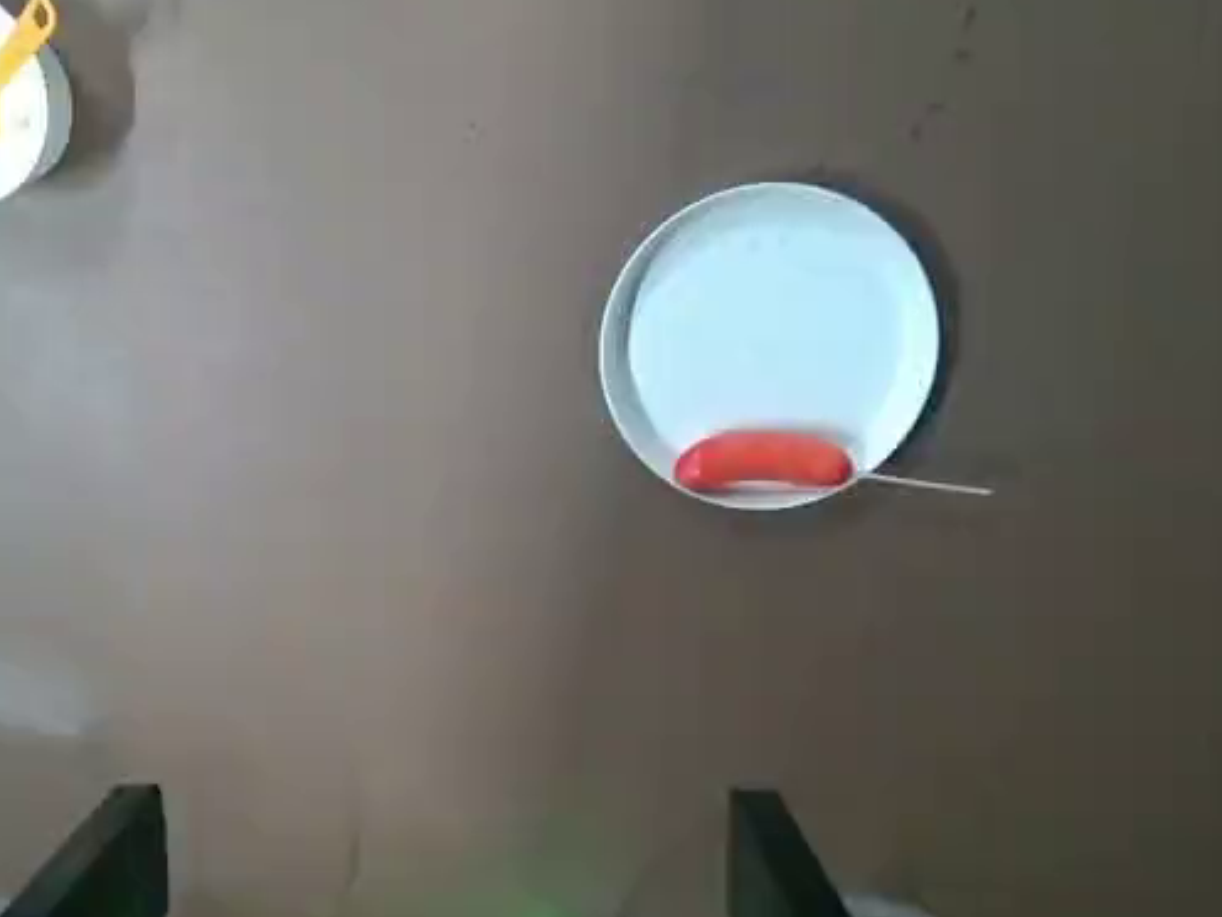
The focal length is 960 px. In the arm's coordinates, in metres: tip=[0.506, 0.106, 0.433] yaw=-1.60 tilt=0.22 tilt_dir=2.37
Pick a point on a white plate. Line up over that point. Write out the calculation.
White plate: pixel (774, 309)
Going straight down, the gripper lands at: (601, 360)
Error right in the image ≈ 0.096 m
Error up in the image ≈ 0.029 m
Image right, in the arm's axes = (cos(yaw), sin(yaw)) = (cos(-1.60), sin(-1.60)) = (-0.029, -1.000)
Image up, in the arm's axes = (-sin(yaw), cos(yaw)) = (1.000, -0.029)
Move = error right × image right + error up × image up = 0.096 × (-0.029, -1.000) + 0.029 × (1.000, -0.029) = (0.026, -0.097) m
New position = tip + move = (0.506, 0.106) + (0.026, -0.097) = (0.532, 0.009) m
Distance to move = √(0.026² + (-0.097)²) = 0.100 m
Lined up before the move (within 0.02 m)? 0.100 ≥ 0.02, so no
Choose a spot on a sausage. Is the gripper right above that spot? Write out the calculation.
Sausage: pixel (740, 457)
Going straight down, the gripper lands at: (601, 360)
Error right in the image ≈ 0.081 m
Error up in the image ≈ -0.054 m
Image right, in the arm's axes = (cos(yaw), sin(yaw)) = (cos(-1.60), sin(-1.60)) = (-0.029, -1.000)
Image up, in the arm's axes = (-sin(yaw), cos(yaw)) = (1.000, -0.029)
Move = error right × image right + error up × image up = 0.081 × (-0.029, -1.000) + (-0.054) × (1.000, -0.029) = (-0.056, -0.079) m
New position = tip + move = (0.506, 0.106) + (-0.056, -0.079) = (0.450, 0.027) m
Distance to move = √((-0.056)² + (-0.079)²) = 0.097 m
Lined up (within 0.02 m)? 0.097 ≥ 0.02, so no
